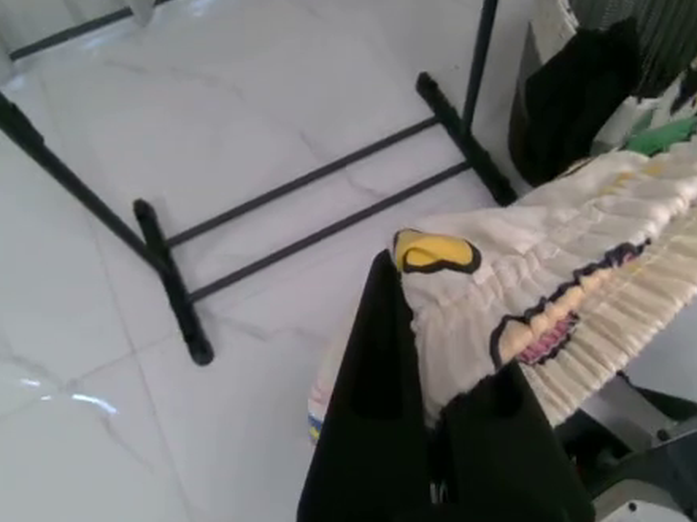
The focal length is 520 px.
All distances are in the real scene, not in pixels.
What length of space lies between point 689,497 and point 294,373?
0.683 meters

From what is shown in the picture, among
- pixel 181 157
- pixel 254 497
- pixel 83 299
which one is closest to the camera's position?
pixel 254 497

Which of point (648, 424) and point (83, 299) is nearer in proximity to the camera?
point (648, 424)

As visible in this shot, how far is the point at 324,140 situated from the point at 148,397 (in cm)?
67.7

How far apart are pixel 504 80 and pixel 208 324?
2.980ft

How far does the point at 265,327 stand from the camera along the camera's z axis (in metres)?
1.039

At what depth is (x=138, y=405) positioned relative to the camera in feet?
3.250

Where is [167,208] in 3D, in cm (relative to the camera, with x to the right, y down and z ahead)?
(-40.4, -11.7, 117.5)

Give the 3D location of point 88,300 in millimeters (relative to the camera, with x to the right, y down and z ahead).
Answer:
(-541, 83, 1091)

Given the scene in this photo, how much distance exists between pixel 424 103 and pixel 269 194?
438 millimetres

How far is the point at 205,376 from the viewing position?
3.297 ft

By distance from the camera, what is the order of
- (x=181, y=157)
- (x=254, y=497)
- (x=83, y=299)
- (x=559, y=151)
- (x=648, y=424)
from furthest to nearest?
(x=181, y=157), (x=83, y=299), (x=254, y=497), (x=559, y=151), (x=648, y=424)

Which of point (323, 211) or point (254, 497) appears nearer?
point (254, 497)

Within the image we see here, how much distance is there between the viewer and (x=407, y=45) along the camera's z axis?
1334 mm

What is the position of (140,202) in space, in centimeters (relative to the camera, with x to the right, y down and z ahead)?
(-45.2, -12.8, 114.5)

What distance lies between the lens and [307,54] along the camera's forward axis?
4.398ft

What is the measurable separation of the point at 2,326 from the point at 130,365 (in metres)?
0.299

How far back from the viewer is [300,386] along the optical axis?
3.225 ft

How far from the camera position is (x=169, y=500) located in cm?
91.3

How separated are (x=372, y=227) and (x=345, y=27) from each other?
604mm

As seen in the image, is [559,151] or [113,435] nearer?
[559,151]

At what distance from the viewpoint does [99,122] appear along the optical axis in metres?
1.289

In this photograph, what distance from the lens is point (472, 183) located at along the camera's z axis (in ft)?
3.768
